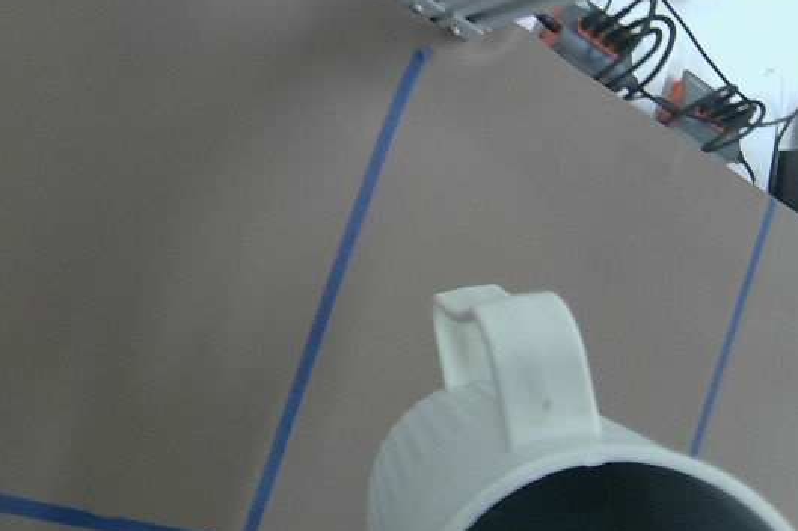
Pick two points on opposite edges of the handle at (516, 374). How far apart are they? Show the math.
Physical size ≈ 3.0 cm
Opposite edges: (504, 292), (528, 444)
Size in the image = √((528 − 504)² + (444 − 292)²) = 154 px
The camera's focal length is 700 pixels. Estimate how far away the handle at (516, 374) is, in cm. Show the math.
Depth = focal length × physical size ÷ size in the image = 700 × 3.0 ÷ 154 = 13.6 cm
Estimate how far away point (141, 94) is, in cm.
40.8
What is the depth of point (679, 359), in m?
0.617
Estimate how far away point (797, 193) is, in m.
0.790
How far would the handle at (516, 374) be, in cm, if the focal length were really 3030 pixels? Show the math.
Depth = focal length × physical size ÷ size in the image = 3030 × 3.0 ÷ 154 = 59.0 cm
